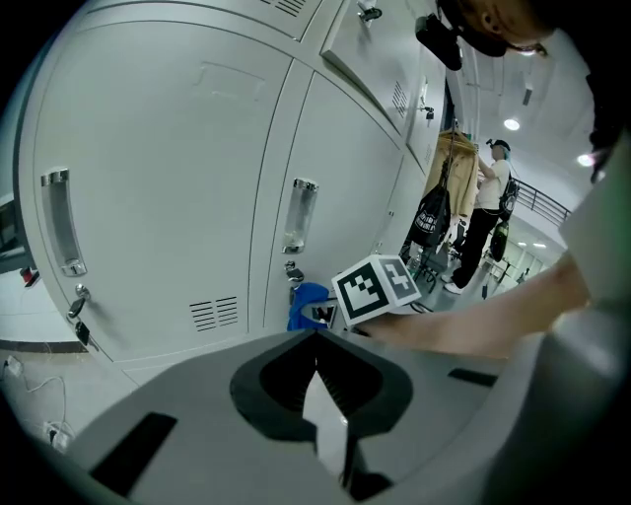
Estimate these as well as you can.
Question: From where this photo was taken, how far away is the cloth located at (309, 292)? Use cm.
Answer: 26.2 centimetres

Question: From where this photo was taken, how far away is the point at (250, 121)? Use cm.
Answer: 11.2 centimetres

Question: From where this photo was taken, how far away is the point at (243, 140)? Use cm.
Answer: 11.8 centimetres

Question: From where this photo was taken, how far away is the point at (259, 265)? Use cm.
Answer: 20.0 centimetres

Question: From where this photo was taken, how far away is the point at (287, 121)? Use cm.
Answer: 13.2 centimetres

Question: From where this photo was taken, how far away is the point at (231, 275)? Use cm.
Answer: 17.8 centimetres

